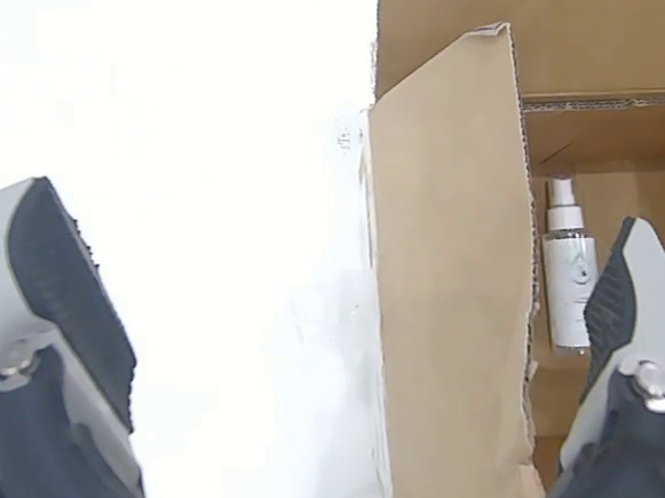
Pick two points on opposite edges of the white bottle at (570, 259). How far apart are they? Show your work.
Actual span ≈ 13.5 cm
Edge pixels: (566, 178), (575, 350)
Apparent span = √((575 − 566)² + (350 − 178)²) = 172 px
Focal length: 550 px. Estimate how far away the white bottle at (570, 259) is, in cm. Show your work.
Depth = focal length × actual span ÷ apparent span = 550 × 13.5 ÷ 172 = 43.2 cm
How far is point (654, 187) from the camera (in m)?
0.47
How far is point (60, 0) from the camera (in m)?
0.48
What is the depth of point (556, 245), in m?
0.42
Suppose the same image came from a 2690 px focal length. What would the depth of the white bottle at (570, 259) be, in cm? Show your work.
Depth = focal length × actual span ÷ apparent span = 2690 × 13.5 ÷ 172 = 211.1 cm
